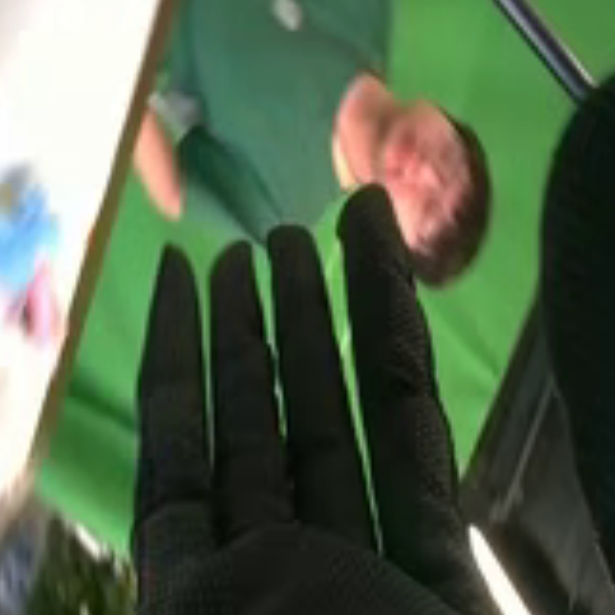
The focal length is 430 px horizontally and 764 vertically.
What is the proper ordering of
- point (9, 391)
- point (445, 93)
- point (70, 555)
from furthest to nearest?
point (70, 555)
point (445, 93)
point (9, 391)

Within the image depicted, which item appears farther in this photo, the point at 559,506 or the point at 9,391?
the point at 559,506

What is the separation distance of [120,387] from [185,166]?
0.681 meters

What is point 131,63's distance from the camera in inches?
13.83

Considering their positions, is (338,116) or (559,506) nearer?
(338,116)

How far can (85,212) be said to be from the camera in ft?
1.158

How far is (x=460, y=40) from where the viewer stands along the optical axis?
133.5cm

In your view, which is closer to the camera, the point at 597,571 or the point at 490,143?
the point at 490,143

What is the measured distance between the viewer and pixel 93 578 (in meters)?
2.692

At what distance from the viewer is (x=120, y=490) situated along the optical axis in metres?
1.391

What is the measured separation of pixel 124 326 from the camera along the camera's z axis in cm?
135.7

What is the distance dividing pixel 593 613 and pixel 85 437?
227.1 centimetres

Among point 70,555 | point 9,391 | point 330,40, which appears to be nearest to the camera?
point 9,391

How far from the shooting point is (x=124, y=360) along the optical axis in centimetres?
137.0

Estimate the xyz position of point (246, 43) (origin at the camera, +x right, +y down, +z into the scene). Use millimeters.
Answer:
(-115, -278, 815)

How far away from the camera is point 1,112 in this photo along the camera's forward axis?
21.1 centimetres

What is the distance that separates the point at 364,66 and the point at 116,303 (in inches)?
35.95

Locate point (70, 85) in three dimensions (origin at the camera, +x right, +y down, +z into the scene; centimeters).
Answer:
(-14.8, -7.8, 26.7)

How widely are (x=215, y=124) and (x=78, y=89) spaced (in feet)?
1.952

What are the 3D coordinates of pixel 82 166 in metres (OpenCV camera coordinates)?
(-0.167, -0.059, 0.317)

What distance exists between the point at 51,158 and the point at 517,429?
9.921ft

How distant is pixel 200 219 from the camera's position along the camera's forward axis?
3.004 feet

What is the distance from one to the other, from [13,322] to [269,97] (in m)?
0.604
